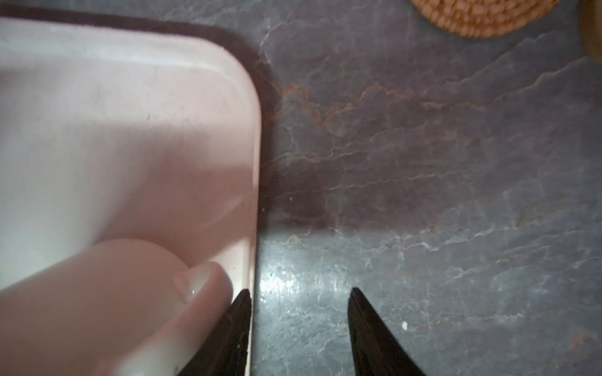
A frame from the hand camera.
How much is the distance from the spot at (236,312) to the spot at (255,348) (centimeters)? About 8.8 centimeters apart.
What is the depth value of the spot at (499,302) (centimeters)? I'd estimate 14.5 centimeters.
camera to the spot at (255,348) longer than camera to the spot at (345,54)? yes
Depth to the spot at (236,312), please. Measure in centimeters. Roughly 7.8 centimeters from the viewpoint.
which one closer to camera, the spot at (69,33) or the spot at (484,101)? Looks like the spot at (69,33).
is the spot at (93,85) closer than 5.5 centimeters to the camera no
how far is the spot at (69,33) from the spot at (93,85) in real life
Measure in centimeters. About 2.2 centimeters.
